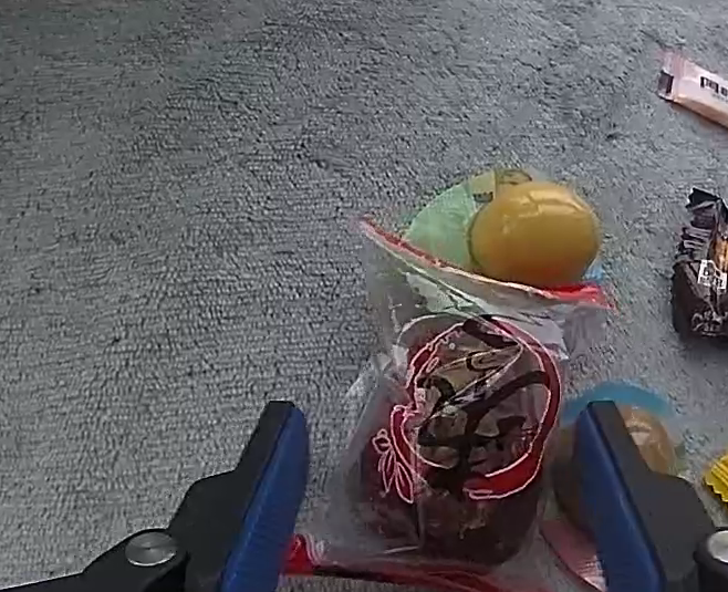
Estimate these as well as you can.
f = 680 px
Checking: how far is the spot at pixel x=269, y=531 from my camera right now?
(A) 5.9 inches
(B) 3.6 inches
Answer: (B) 3.6 inches
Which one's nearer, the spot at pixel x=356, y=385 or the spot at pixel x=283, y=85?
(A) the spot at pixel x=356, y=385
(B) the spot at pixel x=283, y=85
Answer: (A) the spot at pixel x=356, y=385
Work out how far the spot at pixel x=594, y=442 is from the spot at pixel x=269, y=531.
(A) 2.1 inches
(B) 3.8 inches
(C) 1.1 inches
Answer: (A) 2.1 inches
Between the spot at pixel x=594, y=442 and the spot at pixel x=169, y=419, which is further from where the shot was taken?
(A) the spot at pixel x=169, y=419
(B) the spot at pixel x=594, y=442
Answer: (A) the spot at pixel x=169, y=419
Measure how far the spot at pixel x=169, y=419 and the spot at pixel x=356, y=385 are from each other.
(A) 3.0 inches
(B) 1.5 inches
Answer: (B) 1.5 inches
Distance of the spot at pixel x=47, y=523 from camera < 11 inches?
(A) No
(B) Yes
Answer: (B) Yes
